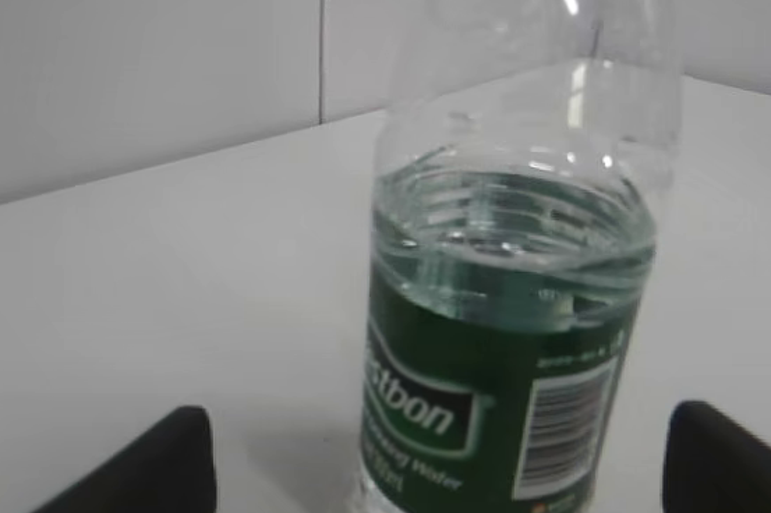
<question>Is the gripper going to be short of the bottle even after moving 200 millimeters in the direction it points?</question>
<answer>Yep</answer>
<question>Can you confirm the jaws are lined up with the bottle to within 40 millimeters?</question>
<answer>Nope</answer>
